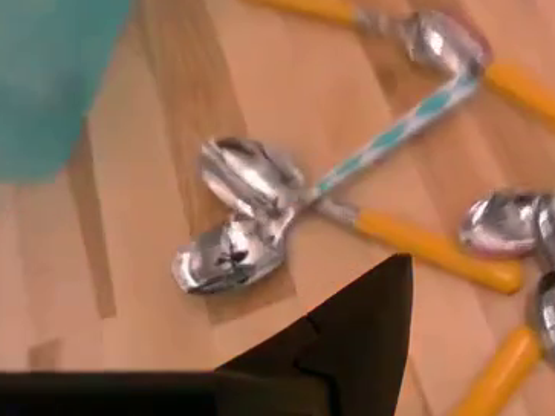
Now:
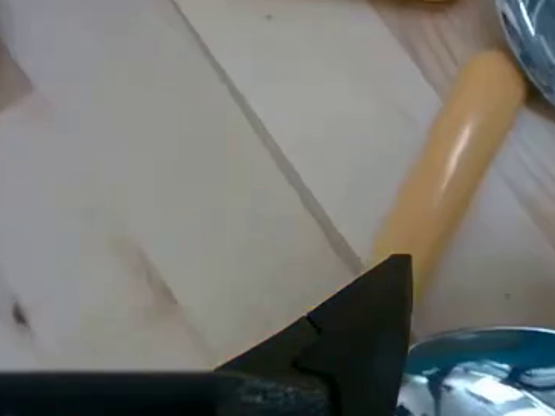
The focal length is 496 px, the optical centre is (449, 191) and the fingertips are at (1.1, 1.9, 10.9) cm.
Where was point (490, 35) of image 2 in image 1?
[528, 317]
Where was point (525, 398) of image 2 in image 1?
out of view
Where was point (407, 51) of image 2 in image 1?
[484, 316]
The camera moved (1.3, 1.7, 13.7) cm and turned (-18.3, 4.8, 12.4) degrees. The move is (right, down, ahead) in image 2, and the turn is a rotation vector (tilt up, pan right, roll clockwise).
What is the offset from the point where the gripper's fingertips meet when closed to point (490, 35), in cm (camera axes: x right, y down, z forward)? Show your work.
Same point in image 1: (528, 317)
Lens distortion: small
Corrected for the turn = (528, 317) rotated by (18.3, -4.8, -12.4) degrees = (492, 142)
Parallax in y = 142 - 35 = 107 px
Pixels from centre = 142 - 191 = -49 px
Depth = (focal length * move down - pixels from centre * move ahead) / parallax = (496 * 1.7 - (-49) * 13.7) / 107 = (843.2 - (-671.3)) / 107 = 1514.5 / 107 = 14.2 cm
Right of the camera = (x - centre x) * depth / focal length = (490 - 449) * 14.2 / 496 = 1.2 cm
Down from the camera = (y - centre y) * depth / focal length = (35 - 191) * 14.2 / 496 = -4.5 cm
From the fingertips = (right, down, depth) - fingertips = (1.2, -4.5, 14.2) - (1.1, 1.9, 10.9) = (0.1, -6.4, 3.3) cm
Between the fingers? no
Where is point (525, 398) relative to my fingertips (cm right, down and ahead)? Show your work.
Same point in image 1: out of view, so can't triangulate
Depth by eye ≈ 10.7 cm
Right of the camera = (x - centre x) * depth / focal length = (525 - 449) * 10.7 / 496 = 1.6 cm
Down from the camera = (y - centre y) * depth / focal length = (398 - 191) * 10.7 / 496 = 4.5 cm
From the fingertips = (right, down, depth) - fingertips = (1.6, 4.5, 10.7) - (1.1, 1.9, 10.9) = (0.5, 2.6, -0.2) cm
Between the fingers? no
